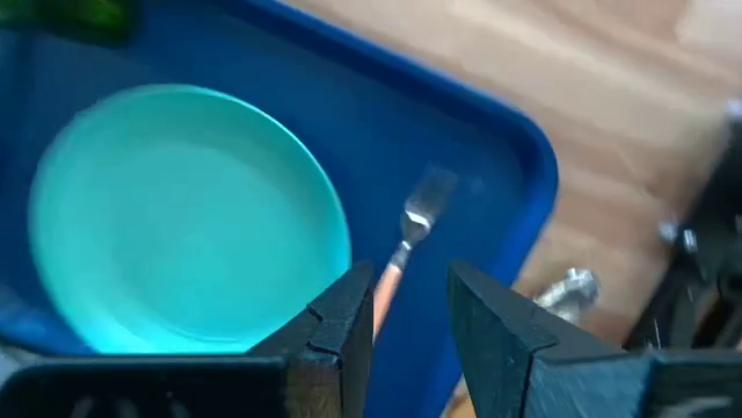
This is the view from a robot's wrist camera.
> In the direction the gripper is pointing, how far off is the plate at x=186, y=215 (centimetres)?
around 21.0 centimetres
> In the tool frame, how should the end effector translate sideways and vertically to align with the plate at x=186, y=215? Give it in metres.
left 0.178 metres, down 0.063 metres
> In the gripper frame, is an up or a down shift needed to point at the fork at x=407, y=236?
down
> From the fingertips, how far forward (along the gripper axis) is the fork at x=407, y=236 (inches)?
around 7.9 inches
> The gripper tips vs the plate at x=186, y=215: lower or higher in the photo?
lower
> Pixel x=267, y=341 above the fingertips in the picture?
no
